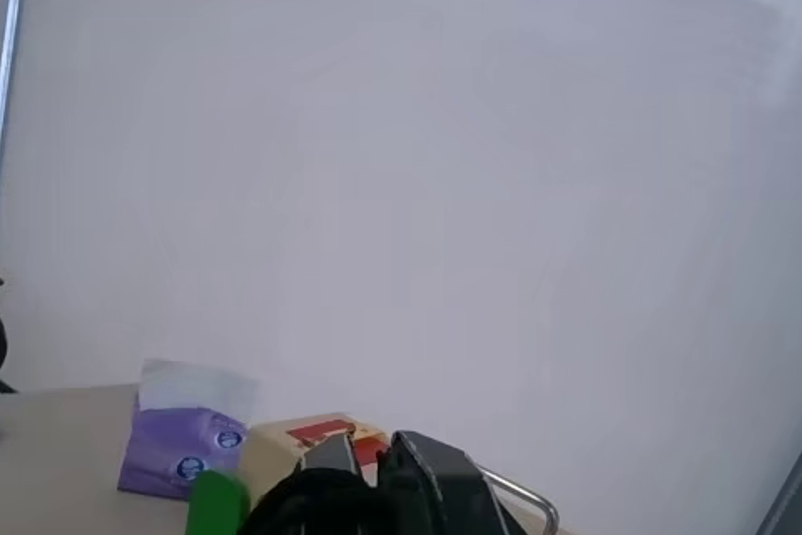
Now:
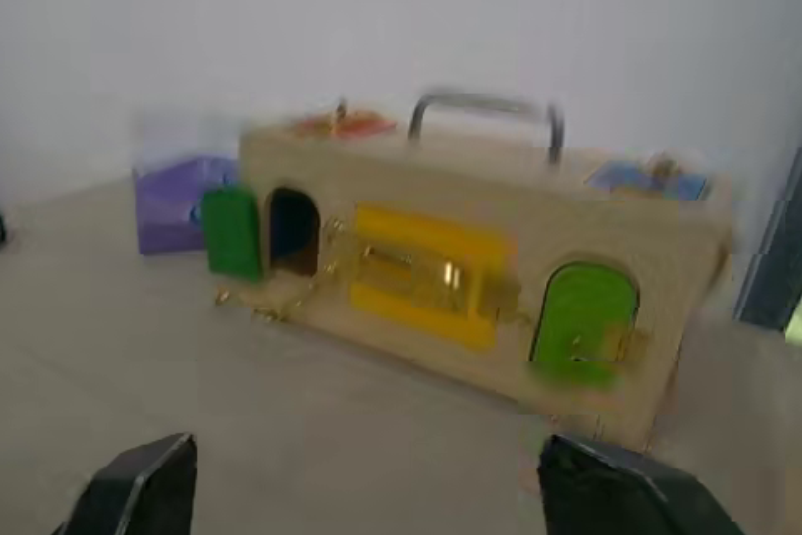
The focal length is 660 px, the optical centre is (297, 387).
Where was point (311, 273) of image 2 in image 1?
out of view
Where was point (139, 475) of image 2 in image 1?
on the gripper
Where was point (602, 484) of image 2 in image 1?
on the gripper
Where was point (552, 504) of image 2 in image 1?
on the gripper
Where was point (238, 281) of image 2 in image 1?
out of view
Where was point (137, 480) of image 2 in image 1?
on the gripper
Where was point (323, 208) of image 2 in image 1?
hidden
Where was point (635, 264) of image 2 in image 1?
out of view
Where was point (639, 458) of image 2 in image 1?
on the gripper
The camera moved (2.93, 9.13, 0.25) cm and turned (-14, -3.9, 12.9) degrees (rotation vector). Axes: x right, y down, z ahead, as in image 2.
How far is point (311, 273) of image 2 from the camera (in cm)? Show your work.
Match in image 1: out of view, so can't triangulate
Depth ≈ 43.6 cm
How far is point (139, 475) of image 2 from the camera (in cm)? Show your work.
Match in image 1: it moves with the camera, so can't triangulate
Depth ≈ 7.7 cm
